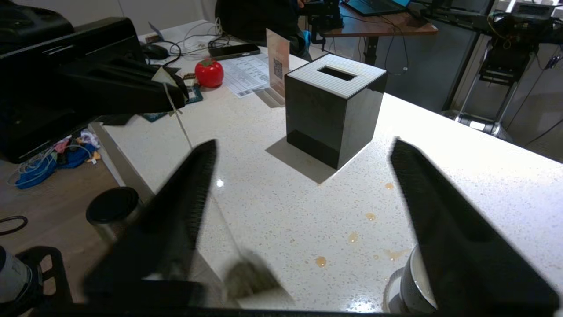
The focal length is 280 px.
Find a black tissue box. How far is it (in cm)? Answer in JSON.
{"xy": [334, 106], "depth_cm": 46.9}
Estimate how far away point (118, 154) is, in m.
0.60
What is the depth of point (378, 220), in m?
0.46
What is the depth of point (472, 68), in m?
1.65
